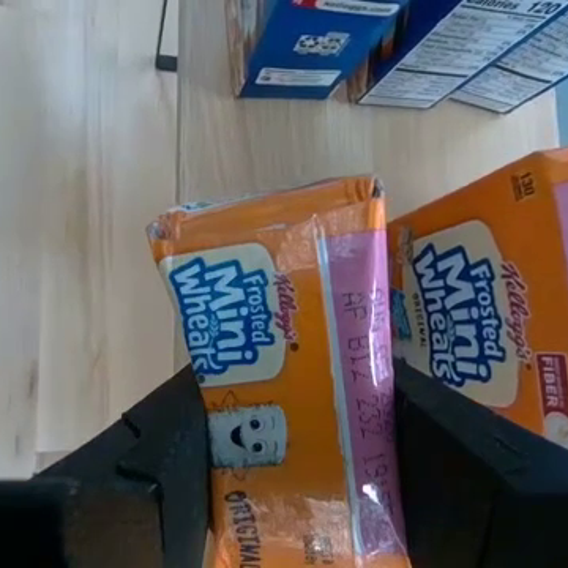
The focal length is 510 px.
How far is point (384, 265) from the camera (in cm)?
8.2
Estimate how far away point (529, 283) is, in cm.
11.9
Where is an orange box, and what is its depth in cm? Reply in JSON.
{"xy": [551, 262], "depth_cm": 11.3}
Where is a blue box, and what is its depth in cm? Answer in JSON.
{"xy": [447, 41], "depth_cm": 18.4}
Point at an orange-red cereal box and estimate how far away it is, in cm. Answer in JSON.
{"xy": [270, 259], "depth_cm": 8.2}
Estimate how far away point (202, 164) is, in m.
0.215
